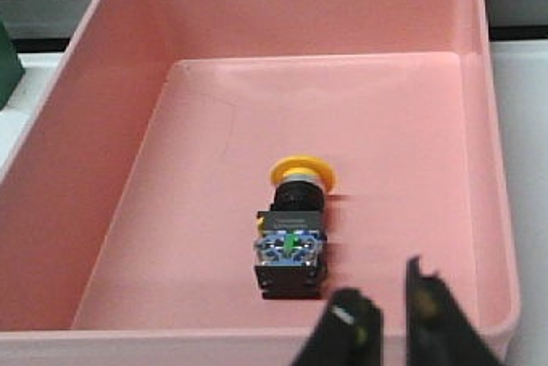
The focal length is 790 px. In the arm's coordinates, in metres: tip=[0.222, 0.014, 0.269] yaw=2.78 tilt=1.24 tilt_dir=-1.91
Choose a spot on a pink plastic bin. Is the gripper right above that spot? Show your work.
Pink plastic bin: pixel (95, 297)
Where the gripper would land: (396, 352)
Offset right in the picture ≈ -0.182 m
Offset up in the picture ≈ 0.211 m
Picture right, in the arm's axes = (cos(yaw), sin(yaw)) = (cos(2.78), sin(2.78)) = (-0.935, 0.354)
Picture up, in the arm's axes = (-sin(yaw), cos(yaw)) = (-0.354, -0.935)
Move = offset right · picture right + offset up · picture up = -0.182 · (-0.935, 0.354) + 0.211 · (-0.354, -0.935) = (0.095, -0.262) m
Goal = tip + move = (0.222, 0.014) + (0.095, -0.262) = (0.317, -0.248) m
Distance to move = √(0.095² + (-0.262)²) = 0.279 m
Lined up (within 0.02 m)? 0.279 ≥ 0.02, so no
